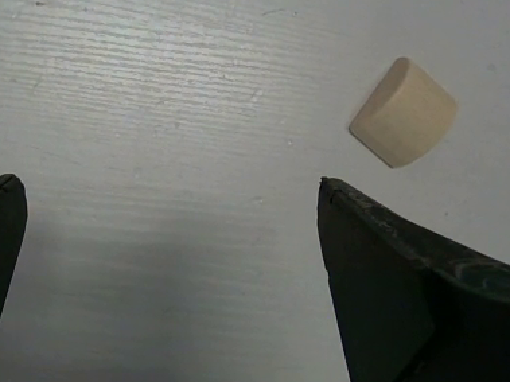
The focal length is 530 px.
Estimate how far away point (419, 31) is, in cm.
24.8
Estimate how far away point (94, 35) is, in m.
0.219
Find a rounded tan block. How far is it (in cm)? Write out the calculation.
Location: (403, 112)
Edges: (374, 152), (434, 80)
Size in pixels = sqrt((434 - 374)^2 + (152 - 80)^2) = 94 px
True size ≈ 4.1 cm
Depth = focal length * true size / size in pixels = 530 * 4.1 / 94 = 23.1 cm
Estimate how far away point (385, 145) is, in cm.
23.2
